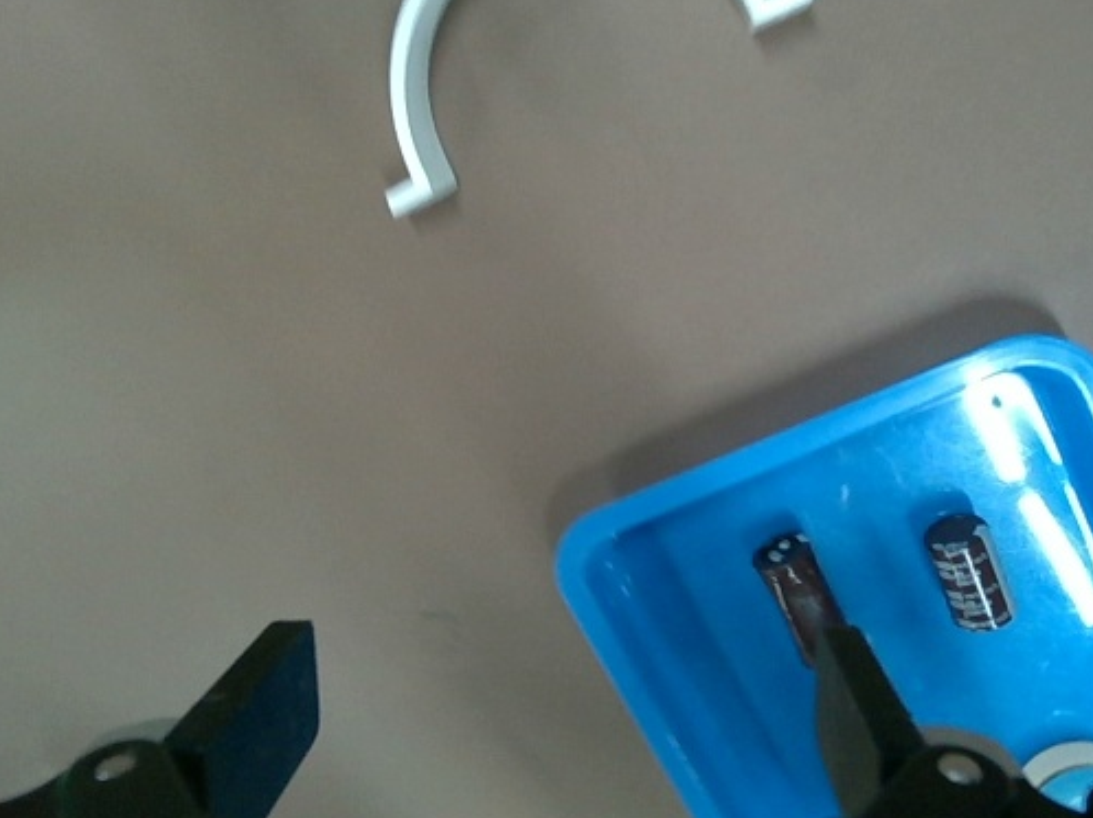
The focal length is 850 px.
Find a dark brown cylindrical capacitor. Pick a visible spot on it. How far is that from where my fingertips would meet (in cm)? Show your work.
Where the fingertips would meet: pixel (566, 670), depth ≈ 16.4 cm
Dark brown cylindrical capacitor: pixel (960, 542), depth ≈ 38.1 cm
Ahead = object depth - fingertip depth = 38.1 - 16.4 = 21.7 cm
Right of the fingertips ≈ 16.3 cm
Down from the fingertips ≈ 2.5 cm
Total distance = √(ahead² + right² + down²) = √(21.7² + 16.3² + 2.5²) = 27.3 cm
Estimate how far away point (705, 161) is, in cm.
37.6
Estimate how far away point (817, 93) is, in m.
0.36
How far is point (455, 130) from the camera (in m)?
0.39
